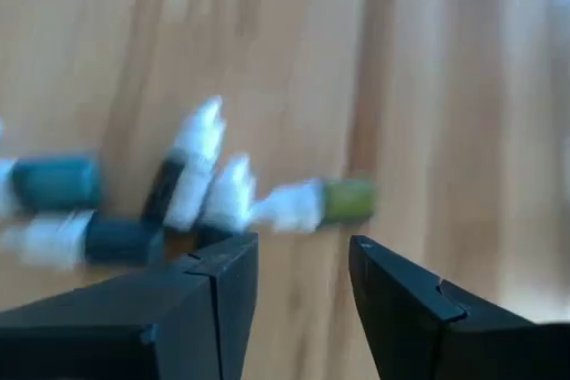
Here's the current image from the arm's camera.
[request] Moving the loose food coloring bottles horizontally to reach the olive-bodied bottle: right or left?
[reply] Right
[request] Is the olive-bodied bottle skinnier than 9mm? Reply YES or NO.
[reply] NO
